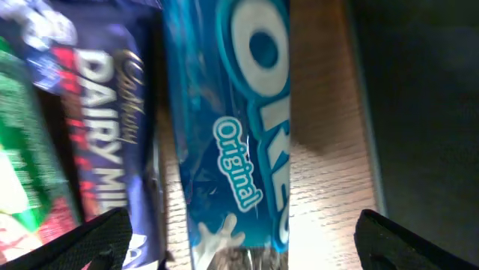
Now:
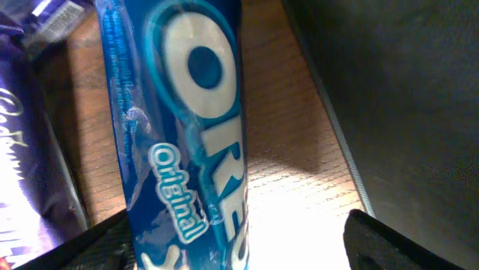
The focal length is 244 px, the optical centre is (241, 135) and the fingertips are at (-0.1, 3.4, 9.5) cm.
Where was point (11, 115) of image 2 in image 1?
[139, 83]
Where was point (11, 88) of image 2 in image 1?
[143, 57]
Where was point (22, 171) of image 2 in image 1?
[136, 137]
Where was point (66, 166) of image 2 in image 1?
[156, 139]
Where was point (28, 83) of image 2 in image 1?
[150, 55]
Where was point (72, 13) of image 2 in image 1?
out of view
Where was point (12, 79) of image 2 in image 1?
[143, 47]
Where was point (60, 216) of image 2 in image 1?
[150, 183]
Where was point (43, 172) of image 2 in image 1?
[147, 141]
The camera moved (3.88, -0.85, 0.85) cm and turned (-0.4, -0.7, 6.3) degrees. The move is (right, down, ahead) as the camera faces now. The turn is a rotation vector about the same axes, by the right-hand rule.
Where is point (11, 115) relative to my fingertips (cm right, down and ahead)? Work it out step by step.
Match in image 1: (139, 83)
Lens distortion: small
With the camera's turn undone = (139, 83) rotated by (0.4, 0.7, -6.3) degrees = (137, 93)
Parallax in x = 137 - 11 = 126 px
Pixels from centre = 137 - 241 = -104 px
Depth = (focal length × move right - pixels from centre × move ahead) / parallax = (244 × 3.88 - (-104) × 0.85) / 126 = (946.72 - (-88.4)) / 126 = 1035.12 / 126 = 8.2 cm
Right of the camera = (x - centre x) × depth / focal length = (11 - 241) × 8.2 / 244 = -7.7 cm
Down from the camera = (y - centre y) × depth / focal length = (115 - 135) × 8.2 / 244 = -0.7 cm
From the fingertips = (right, down, depth) - fingertips = (-7.7, -0.7, 8.2) - (-0.1, 3.4, 9.5) = (-7.6, -4.1, -1.3) cm
Between the fingers? no
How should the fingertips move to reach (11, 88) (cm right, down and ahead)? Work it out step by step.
Match in image 1: (143, 57)
Lens distortion: small
With the camera's turn undone = (143, 57) rotated by (0.4, 0.7, -6.3) degrees = (138, 67)
Parallax in x = 138 - 11 = 127 px
Pixels from centre = 138 - 241 = -103 px
Depth = (focal length × move right - pixels from centre × move ahead) / parallax = (244 × 3.88 - (-103) × 0.85) / 127 = (946.72 - (-87.55)) / 127 = 1034.27 / 127 = 8.1 cm
Right of the camera = (x - centre x) × depth / focal length = (11 - 241) × 8.1 / 244 = -7.6 cm
Down from the camera = (y - centre y) × depth / focal length = (88 - 135) × 8.1 / 244 = -1.6 cm
From the fingertips = (right, down, depth) - fingertips = (-7.6, -1.6, 8.1) - (-0.1, 3.4, 9.5) = (-7.5, -5.0, -1.4) cm
Between the fingers? no
